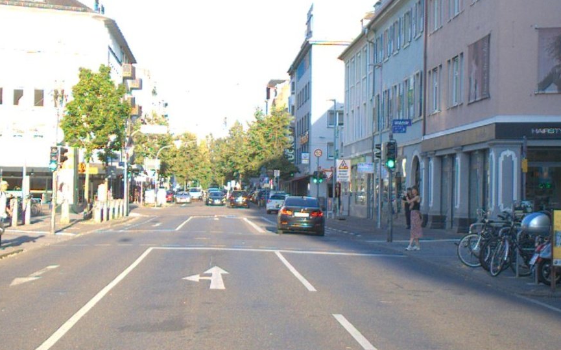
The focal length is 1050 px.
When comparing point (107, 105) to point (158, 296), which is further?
point (107, 105)

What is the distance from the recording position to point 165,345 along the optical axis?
32.9ft

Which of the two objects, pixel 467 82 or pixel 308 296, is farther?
pixel 467 82

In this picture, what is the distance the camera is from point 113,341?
1038 centimetres

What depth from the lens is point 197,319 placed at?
12.0 m

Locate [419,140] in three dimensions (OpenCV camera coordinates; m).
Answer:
(6.54, -1.53, 49.58)

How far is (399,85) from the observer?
54.9 m

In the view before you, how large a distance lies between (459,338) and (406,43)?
141ft

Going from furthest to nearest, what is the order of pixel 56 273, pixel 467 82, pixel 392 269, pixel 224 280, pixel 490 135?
1. pixel 467 82
2. pixel 490 135
3. pixel 392 269
4. pixel 56 273
5. pixel 224 280

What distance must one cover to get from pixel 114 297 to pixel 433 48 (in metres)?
33.9

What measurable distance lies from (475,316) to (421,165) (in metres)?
35.3

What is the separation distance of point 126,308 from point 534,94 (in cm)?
2496

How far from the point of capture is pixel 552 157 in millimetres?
41001

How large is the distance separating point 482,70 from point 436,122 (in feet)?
26.4

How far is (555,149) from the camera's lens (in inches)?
1430

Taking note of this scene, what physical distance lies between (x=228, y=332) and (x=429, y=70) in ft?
125

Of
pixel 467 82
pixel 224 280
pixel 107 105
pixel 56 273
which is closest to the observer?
pixel 224 280

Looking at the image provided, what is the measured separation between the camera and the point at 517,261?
19.9 meters

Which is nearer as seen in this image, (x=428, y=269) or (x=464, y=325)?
(x=464, y=325)

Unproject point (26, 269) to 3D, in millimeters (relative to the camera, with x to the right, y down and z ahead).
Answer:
(-4844, 1728, 19831)

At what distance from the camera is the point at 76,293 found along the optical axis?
14879 millimetres

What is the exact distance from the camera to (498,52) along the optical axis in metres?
36.0

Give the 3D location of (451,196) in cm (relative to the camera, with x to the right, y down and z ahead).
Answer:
(707, 86, 4367)
